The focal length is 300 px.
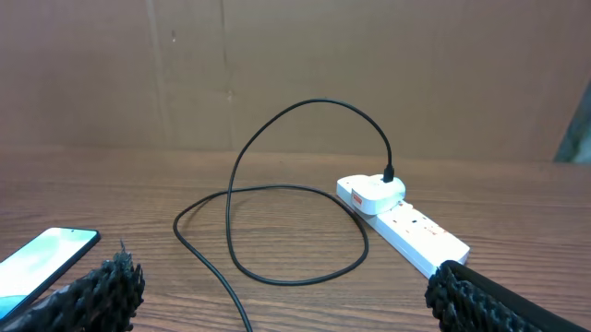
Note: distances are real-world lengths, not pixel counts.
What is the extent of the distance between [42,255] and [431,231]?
0.460 m

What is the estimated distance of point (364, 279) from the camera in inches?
12.87

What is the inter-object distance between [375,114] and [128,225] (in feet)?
1.541

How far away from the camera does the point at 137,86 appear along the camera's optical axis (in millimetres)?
608

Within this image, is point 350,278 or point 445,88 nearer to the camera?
point 350,278

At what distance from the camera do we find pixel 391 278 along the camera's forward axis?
0.328m

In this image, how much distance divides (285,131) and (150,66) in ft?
0.970

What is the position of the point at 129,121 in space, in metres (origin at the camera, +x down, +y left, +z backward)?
(-0.094, 0.350, -0.640)

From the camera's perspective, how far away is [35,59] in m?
0.600

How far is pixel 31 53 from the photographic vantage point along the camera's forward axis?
595mm

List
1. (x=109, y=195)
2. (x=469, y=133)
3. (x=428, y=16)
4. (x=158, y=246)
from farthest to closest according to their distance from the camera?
1. (x=469, y=133)
2. (x=428, y=16)
3. (x=109, y=195)
4. (x=158, y=246)

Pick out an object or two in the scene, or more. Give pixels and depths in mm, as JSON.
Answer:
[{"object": "brown board wall", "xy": [295, 64], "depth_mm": 568}]

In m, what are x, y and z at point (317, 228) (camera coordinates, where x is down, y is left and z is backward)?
(0.086, -0.033, -0.407)

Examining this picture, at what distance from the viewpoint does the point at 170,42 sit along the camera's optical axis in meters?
0.568

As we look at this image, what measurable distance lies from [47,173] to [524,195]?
83.4 cm

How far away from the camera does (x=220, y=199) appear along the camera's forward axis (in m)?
0.470

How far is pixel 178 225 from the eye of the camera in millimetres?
412

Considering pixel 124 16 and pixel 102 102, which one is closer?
pixel 124 16
